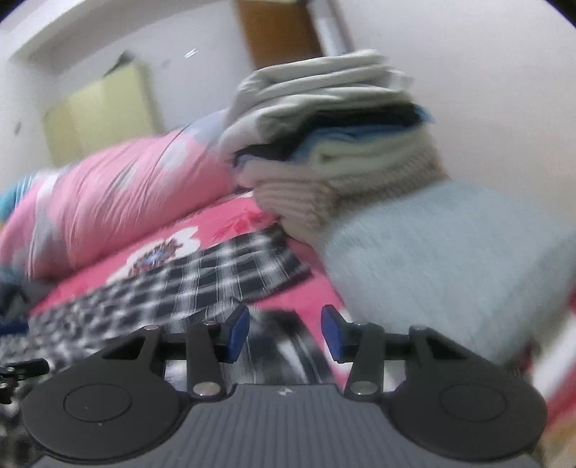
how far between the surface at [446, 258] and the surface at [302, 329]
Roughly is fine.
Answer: 5 inches
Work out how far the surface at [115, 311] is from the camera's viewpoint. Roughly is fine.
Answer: 14 inches
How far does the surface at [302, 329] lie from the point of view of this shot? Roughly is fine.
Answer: 9 inches
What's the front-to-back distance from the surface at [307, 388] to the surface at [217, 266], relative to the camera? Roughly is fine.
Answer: 14 inches
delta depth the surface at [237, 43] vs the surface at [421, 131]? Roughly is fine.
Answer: 64 inches
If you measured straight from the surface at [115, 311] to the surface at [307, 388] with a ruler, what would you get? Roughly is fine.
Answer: 16 inches
